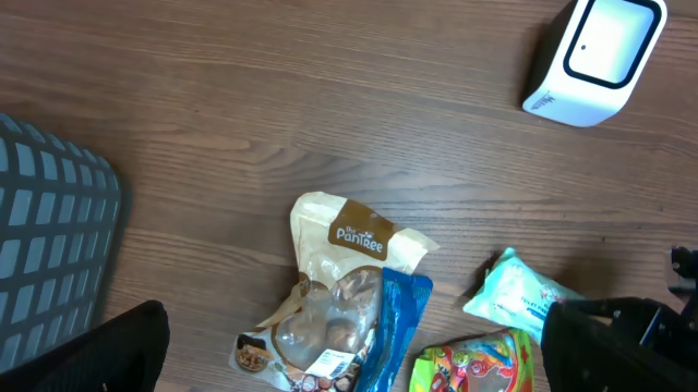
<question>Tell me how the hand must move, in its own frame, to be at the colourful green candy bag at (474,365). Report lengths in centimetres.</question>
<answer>right 12.9, down 24.3, forward 17.9</answer>
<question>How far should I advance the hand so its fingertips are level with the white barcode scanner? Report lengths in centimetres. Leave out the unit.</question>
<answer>31.3</answer>
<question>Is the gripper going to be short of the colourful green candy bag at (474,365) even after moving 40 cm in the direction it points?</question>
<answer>no</answer>
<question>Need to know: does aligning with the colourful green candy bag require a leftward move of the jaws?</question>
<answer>no</answer>
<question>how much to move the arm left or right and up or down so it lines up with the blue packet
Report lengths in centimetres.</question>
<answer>right 4.5, down 21.0</answer>
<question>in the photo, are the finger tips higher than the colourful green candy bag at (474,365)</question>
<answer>yes</answer>
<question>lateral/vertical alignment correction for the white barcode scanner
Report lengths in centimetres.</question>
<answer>right 24.9, up 4.4</answer>
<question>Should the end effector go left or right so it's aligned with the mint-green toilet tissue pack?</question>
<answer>right</answer>
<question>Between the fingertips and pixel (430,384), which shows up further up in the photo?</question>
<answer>the fingertips</answer>
